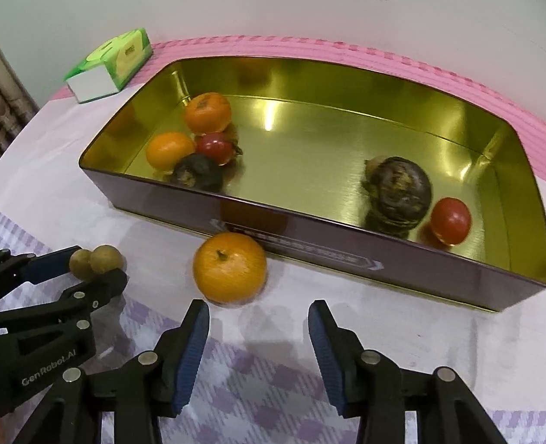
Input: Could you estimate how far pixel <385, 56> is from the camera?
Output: roughly 11.9 in
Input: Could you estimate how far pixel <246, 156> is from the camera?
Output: roughly 8.3 in
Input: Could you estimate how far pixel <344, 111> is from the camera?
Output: roughly 9.1 in
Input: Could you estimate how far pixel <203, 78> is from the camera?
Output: roughly 9.5 in
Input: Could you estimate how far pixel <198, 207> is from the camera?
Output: roughly 5.8 in
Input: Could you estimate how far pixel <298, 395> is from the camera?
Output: roughly 4.9 in
